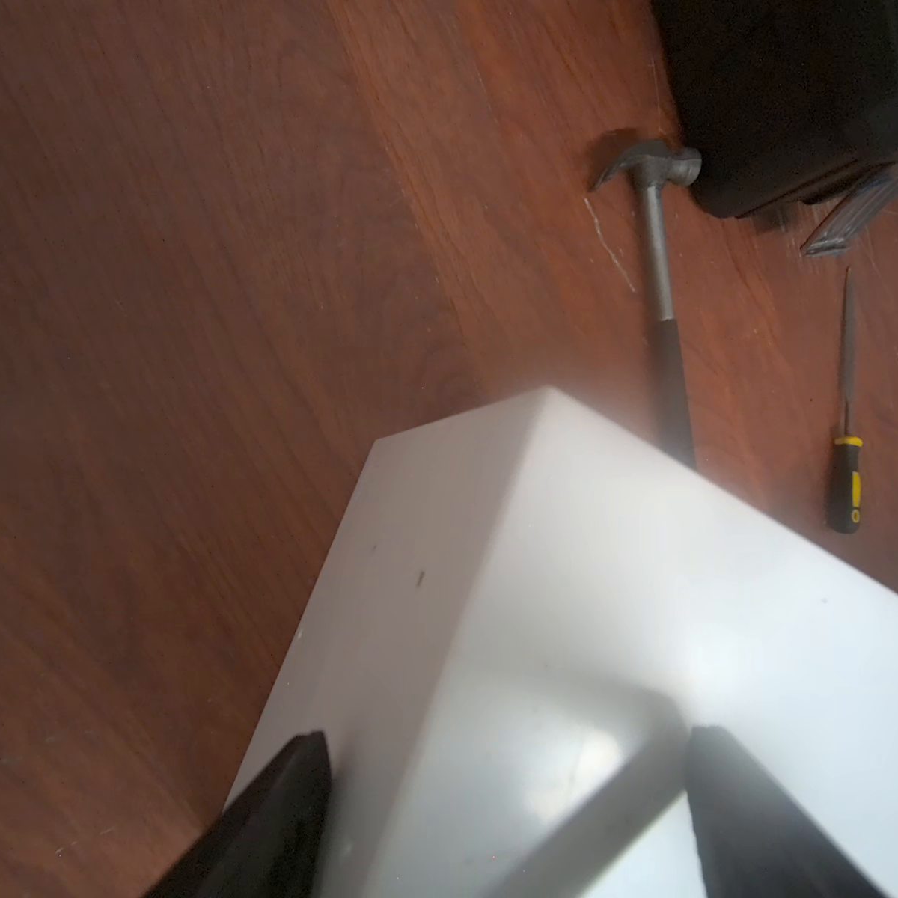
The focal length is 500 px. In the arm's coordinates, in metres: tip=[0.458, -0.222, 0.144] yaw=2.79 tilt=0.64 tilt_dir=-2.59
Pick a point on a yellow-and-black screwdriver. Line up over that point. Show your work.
Yellow-and-black screwdriver: pixel (844, 491)
Spot straight below the gripper: (513, 741)
Gap right in the picture: about 0.300 m
Gap up in the picture: about 0.035 m
Picture right, in the arm's axes = (cos(yaw), sin(yaw)) = (cos(2.79), sin(2.79)) = (-0.939, 0.344)
Picture up, in the arm's axes = (-sin(yaw), cos(yaw)) = (-0.344, -0.939)
Move = gap right * picture right + gap up * picture up = 0.300 * (-0.939, 0.344) + 0.035 * (-0.344, -0.939) = (-0.294, 0.070) m
Target = tip + move = (0.458, -0.222) + (-0.294, 0.070) = (0.164, -0.152) m
Length of the move = sqrt((-0.294)^2 + 0.070^2) = 0.302 m
Lined up to begin with (within 0.02 m)? 0.302 >= 0.02, so no
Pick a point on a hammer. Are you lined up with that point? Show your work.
Hammer: pixel (654, 166)
Spot straight below the gripper: (513, 741)
Gap right in the picture: about 0.132 m
Gap up in the picture: about 0.194 m
Picture right, in the arm's axes = (cos(yaw), sin(yaw)) = (cos(2.79), sin(2.79)) = (-0.939, 0.344)
Picture up, in the arm's axes = (-sin(yaw), cos(yaw)) = (-0.344, -0.939)
Move = gap right * picture right + gap up * picture up = 0.132 * (-0.939, 0.344) + 0.194 * (-0.344, -0.939) = (-0.191, -0.137) m
Target = tip + move = (0.458, -0.222) + (-0.191, -0.137) = (0.267, -0.359) m
Length of the move = sqrt((-0.191)^2 + (-0.137)^2) = 0.235 m
Lined up (within 0.02 m)? 0.235 >= 0.02, so no
